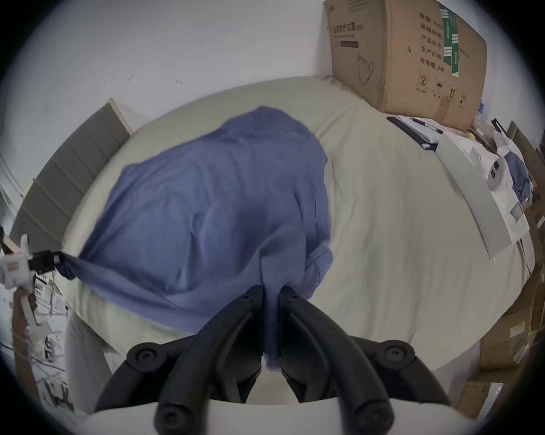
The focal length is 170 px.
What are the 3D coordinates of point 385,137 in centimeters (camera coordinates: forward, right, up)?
(30.2, 26.0, 18.4)

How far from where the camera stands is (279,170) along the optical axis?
0.841 feet

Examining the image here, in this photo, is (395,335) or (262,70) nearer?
(395,335)

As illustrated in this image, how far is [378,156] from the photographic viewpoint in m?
0.268

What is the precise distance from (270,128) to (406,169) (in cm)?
29.5

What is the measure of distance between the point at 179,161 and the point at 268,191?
25.6 cm

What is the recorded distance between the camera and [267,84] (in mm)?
677

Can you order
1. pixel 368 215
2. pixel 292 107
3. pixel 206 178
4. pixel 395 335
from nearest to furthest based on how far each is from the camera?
pixel 395 335
pixel 368 215
pixel 206 178
pixel 292 107

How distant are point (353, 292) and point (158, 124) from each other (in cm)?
112.4

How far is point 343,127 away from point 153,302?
0.482 metres

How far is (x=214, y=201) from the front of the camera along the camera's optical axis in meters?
0.246

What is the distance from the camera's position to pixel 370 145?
0.952 feet

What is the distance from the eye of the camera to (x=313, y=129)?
1.120ft

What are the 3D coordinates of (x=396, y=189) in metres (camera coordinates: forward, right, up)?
(0.224, 0.203, 0.046)

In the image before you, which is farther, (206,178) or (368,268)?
(206,178)

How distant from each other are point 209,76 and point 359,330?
1.220 meters

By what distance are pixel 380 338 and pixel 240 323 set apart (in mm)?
170

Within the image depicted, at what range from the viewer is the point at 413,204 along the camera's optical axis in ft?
0.669

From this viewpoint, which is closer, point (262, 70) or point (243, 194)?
point (243, 194)

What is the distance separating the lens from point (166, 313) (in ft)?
0.513

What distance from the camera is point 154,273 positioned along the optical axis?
7.70 inches

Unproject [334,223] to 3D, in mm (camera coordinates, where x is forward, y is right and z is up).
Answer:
(213, 82, -7)

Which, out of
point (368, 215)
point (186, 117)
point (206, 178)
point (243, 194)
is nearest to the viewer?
point (368, 215)
